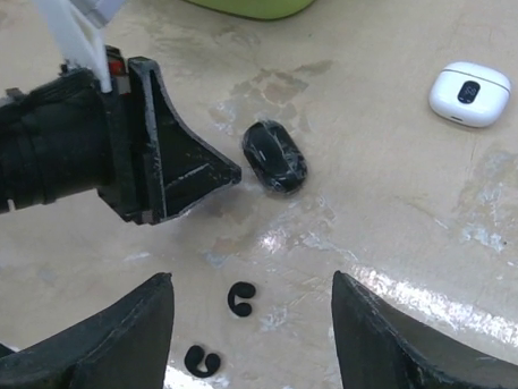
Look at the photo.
- lateral correction for the white charging case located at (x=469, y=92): right
- the white charging case depth value (centimeters): 32.5
